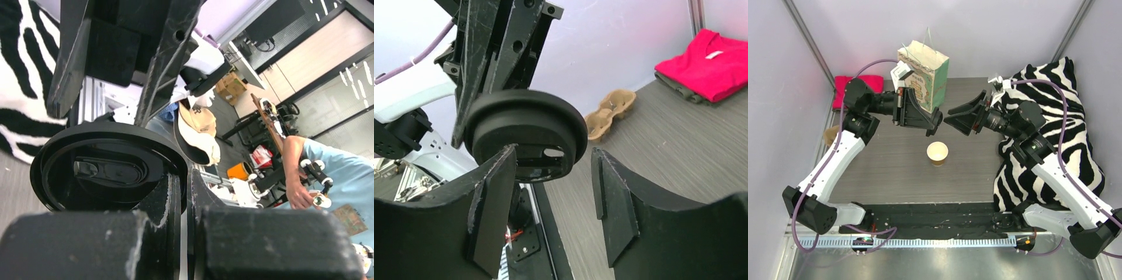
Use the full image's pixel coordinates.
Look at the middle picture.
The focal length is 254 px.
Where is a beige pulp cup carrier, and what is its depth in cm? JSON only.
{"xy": [609, 113], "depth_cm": 73.3}
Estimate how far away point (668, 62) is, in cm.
77.0
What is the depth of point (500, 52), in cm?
18.2
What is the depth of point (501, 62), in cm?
18.2
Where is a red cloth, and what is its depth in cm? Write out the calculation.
Pixel: (712, 64)
Opposite edges: (681, 93), (745, 41)
Span in pixels = √((745 - 681)² + (93 - 41)²) = 82 px
True span ≈ 23.5 cm
Depth = focal length · true span / span in pixels = 254 · 23.5 / 82 = 72.8 cm
